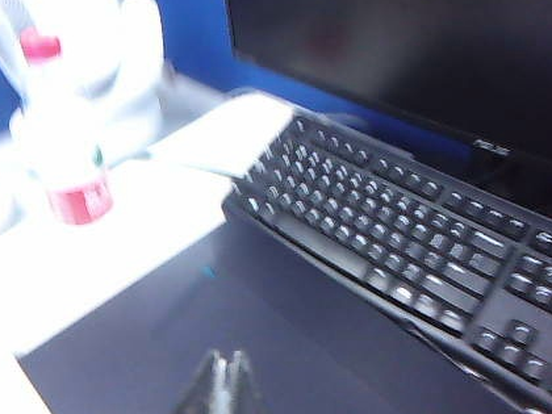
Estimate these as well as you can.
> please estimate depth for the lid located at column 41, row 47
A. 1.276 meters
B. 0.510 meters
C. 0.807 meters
B
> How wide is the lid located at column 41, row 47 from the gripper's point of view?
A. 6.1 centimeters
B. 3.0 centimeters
B
